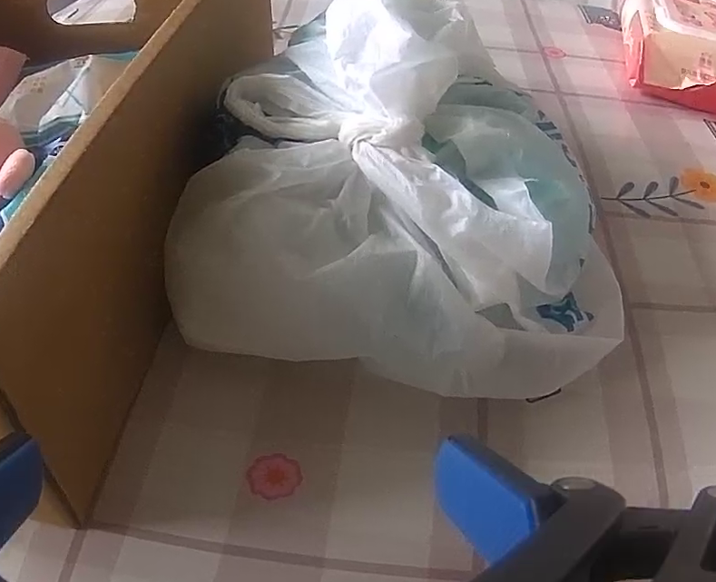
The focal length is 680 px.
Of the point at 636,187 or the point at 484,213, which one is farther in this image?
the point at 636,187

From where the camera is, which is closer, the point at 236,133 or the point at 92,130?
the point at 92,130

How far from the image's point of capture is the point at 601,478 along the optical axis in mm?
262

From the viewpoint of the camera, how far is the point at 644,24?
0.489 metres

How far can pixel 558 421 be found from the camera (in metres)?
0.281

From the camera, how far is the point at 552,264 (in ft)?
0.914

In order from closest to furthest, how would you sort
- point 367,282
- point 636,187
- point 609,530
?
point 609,530 → point 367,282 → point 636,187

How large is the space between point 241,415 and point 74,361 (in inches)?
3.17

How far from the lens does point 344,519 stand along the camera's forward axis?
0.245 meters

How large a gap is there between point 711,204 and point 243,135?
0.304 m

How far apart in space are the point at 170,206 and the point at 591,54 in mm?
437

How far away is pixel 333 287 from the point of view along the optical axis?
0.830 ft

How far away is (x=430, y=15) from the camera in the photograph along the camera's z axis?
1.068 ft

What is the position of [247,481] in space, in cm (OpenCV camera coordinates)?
(-4.2, 7.4, 25.5)

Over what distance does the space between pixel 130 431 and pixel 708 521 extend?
23.7 cm

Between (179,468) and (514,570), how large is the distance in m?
0.209

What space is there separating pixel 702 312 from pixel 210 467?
26.2 cm

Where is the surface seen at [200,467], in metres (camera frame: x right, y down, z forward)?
(-0.061, 0.070, 0.258)

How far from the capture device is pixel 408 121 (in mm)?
275

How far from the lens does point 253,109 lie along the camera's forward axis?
30.2cm

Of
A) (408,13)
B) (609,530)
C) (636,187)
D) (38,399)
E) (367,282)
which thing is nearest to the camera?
(609,530)

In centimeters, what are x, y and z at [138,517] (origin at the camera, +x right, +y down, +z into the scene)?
(-8.2, 8.7, 24.0)

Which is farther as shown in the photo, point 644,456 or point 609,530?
point 644,456
